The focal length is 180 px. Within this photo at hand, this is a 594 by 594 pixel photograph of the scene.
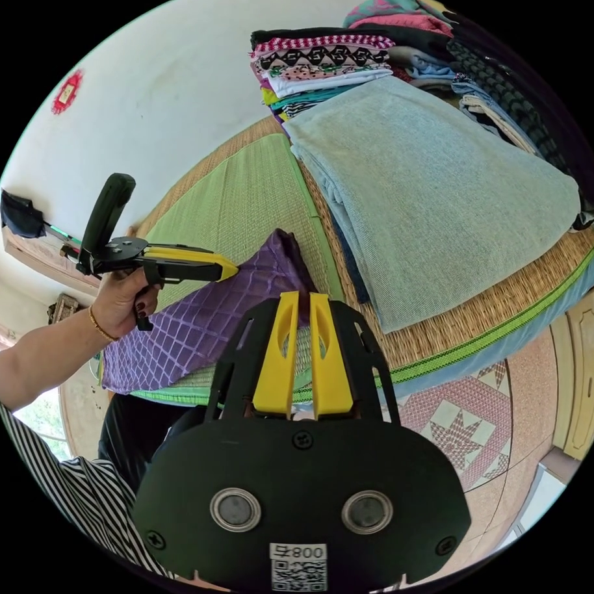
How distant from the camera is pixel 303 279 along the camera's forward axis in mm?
303

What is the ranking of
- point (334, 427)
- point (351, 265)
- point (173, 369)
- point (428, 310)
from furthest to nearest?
point (173, 369) → point (351, 265) → point (428, 310) → point (334, 427)

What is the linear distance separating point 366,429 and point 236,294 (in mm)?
351

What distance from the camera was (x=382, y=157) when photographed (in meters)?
0.239

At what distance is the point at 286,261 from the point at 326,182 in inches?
5.91

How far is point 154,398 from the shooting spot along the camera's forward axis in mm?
436

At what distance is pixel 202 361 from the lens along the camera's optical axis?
34.7 centimetres

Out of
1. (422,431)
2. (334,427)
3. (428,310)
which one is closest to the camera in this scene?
(334,427)

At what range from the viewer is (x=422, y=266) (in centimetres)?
18.9

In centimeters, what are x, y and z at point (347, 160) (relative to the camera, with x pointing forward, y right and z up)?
(24.3, 8.2, 22.4)

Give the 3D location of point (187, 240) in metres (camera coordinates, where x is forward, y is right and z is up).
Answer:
(0.622, -0.429, 0.222)

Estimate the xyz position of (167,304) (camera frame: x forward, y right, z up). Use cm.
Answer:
(55.1, -45.7, -2.4)

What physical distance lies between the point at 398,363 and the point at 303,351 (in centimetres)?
14.1

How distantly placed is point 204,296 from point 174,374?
0.213m

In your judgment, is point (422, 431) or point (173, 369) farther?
point (422, 431)

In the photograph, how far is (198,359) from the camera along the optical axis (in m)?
0.353

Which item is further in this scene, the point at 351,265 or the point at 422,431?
the point at 422,431

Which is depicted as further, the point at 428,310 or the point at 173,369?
the point at 173,369

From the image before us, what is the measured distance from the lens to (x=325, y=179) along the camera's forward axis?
257 millimetres

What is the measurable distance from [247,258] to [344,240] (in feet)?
0.810

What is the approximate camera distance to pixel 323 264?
1.056 ft

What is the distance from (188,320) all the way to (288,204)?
1.251ft

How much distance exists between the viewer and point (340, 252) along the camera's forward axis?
322 millimetres
